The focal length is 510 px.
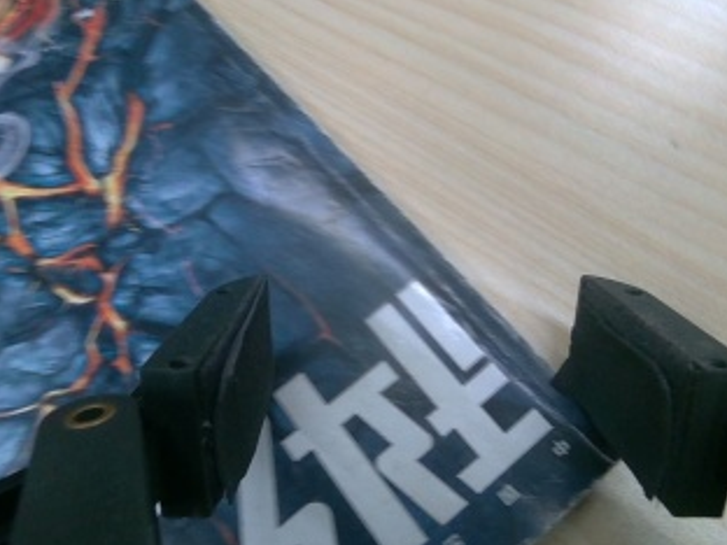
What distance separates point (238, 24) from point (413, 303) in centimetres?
11.4

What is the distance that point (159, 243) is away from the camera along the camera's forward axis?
0.409 feet

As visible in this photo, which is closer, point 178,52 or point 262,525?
point 262,525

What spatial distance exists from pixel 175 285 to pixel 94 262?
2.2cm

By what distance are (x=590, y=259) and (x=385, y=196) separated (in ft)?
0.17

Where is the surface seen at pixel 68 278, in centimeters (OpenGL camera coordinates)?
(-7.1, -0.1, -12.3)

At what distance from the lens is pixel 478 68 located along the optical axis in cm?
14.4

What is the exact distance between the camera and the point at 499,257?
4.79 inches

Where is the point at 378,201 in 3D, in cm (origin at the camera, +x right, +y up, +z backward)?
(0.4, 1.8, -12.8)

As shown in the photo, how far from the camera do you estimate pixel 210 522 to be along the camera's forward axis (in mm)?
87

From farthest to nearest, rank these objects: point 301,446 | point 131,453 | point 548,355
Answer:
point 548,355
point 301,446
point 131,453

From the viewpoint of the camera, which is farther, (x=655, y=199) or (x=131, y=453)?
(x=655, y=199)

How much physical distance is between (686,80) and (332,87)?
9.7 cm

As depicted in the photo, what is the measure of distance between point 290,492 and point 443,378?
0.03 metres

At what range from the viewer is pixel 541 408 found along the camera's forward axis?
3.60 inches

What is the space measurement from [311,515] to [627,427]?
0.06m

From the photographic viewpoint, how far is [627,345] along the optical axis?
0.07 meters

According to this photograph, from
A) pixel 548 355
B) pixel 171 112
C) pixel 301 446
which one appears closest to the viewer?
pixel 301 446

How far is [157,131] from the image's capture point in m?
0.14

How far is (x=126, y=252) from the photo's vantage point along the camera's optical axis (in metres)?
0.12

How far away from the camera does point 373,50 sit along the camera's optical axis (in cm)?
15.1

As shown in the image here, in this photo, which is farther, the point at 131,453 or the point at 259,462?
the point at 259,462

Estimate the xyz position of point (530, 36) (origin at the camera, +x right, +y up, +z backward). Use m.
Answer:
(0.049, 0.069, -0.146)
